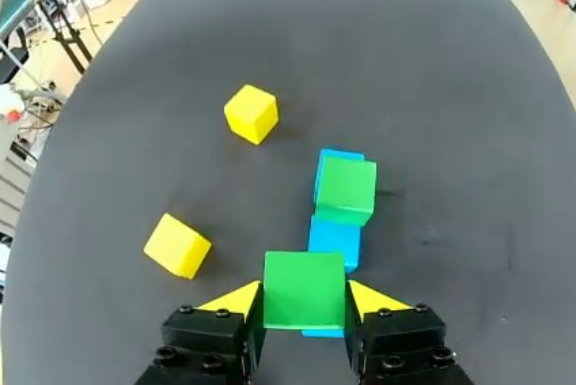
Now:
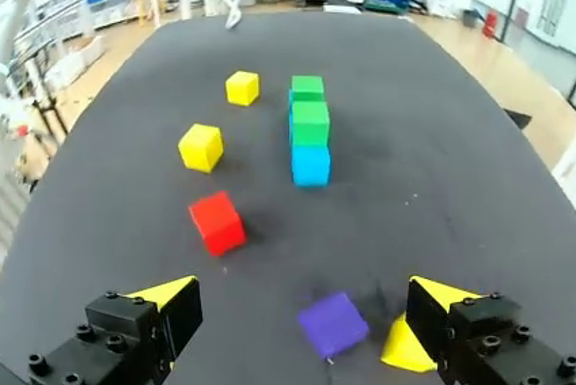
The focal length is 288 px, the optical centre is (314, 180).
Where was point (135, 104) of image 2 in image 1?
[115, 109]
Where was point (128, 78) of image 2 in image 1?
[116, 55]
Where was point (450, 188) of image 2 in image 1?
[501, 336]
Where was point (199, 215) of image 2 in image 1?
hidden
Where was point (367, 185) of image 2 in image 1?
hidden
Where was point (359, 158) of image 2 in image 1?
[404, 283]
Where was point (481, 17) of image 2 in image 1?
out of view
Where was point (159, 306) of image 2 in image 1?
on the gripper
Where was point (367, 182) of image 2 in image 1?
hidden
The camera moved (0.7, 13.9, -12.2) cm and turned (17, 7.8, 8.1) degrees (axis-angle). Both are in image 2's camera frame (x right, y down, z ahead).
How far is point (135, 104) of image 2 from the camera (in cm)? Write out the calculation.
Match in image 1: (115, 109)
Lens distortion: too large to triangulate
Estimated depth ≈ 34.6 cm
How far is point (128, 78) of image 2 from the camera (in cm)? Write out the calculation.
Match in image 1: (116, 55)
Lens distortion: too large to triangulate
Estimated depth ≈ 40.1 cm
